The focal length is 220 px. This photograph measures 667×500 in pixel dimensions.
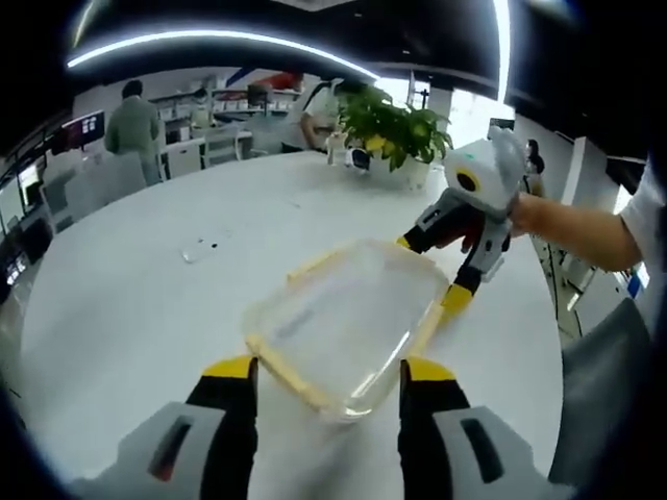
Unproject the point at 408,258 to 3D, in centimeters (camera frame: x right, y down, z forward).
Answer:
(8.2, 0.0, 22.4)

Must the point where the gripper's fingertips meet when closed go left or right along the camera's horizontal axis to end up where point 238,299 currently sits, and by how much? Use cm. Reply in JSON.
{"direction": "left", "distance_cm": 10.7}

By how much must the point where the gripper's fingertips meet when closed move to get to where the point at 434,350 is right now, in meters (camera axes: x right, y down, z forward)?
(0.117, 0.050, 0.084)

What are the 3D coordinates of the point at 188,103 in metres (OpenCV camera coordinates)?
(-3.178, -3.483, 3.207)

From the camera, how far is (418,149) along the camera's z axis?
575mm

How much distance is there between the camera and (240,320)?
0.720 ft

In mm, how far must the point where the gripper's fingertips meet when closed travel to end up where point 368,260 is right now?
123

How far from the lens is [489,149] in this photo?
15.0cm

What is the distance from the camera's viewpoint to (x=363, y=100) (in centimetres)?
52.3

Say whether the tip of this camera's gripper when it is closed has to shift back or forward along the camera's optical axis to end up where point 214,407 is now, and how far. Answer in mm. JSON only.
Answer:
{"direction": "back", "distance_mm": 66}

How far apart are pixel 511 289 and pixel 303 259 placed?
383 millimetres

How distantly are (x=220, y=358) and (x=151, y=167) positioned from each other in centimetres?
238.1

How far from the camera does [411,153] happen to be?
1.938 ft

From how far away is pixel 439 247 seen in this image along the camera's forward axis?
0.860ft

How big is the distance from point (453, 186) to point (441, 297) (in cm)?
12.1

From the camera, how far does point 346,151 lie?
2.678ft

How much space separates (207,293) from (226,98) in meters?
6.068

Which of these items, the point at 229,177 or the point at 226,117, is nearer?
the point at 229,177

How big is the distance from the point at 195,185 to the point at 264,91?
3.891 m

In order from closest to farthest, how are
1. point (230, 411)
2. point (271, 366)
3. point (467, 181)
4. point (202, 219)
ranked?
point (230, 411)
point (271, 366)
point (467, 181)
point (202, 219)

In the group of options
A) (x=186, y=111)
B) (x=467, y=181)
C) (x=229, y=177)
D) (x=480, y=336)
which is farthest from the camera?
(x=186, y=111)

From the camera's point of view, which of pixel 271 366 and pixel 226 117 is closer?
pixel 271 366

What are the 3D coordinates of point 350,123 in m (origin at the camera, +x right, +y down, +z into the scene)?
(0.063, -0.418, 0.584)

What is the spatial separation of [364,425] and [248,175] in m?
0.737

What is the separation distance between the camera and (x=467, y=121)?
349.5 centimetres

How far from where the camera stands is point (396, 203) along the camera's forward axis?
0.561m

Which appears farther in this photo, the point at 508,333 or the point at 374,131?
the point at 374,131
